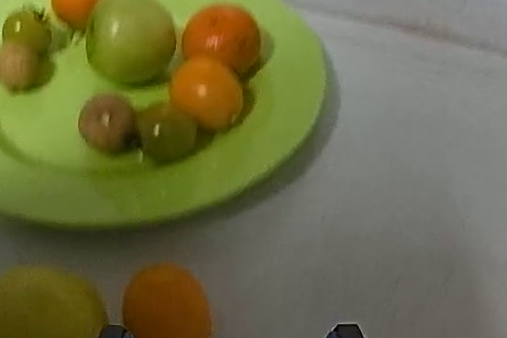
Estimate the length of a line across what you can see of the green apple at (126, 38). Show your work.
Real size ≈ 4.5 cm
Opposite edges: (89, 29), (174, 50)
Size in the image = √((174 − 89)² + (50 − 29)²) = 88 px
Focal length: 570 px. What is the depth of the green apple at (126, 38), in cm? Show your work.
Depth = focal length × real size / size in the image = 570 × 4.5 / 88 = 29.1 cm
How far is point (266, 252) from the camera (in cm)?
24.0
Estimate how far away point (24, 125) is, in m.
0.278
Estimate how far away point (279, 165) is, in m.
0.273
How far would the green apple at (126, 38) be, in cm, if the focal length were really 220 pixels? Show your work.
Depth = focal length × real size / size in the image = 220 × 4.5 / 88 = 11.2 cm
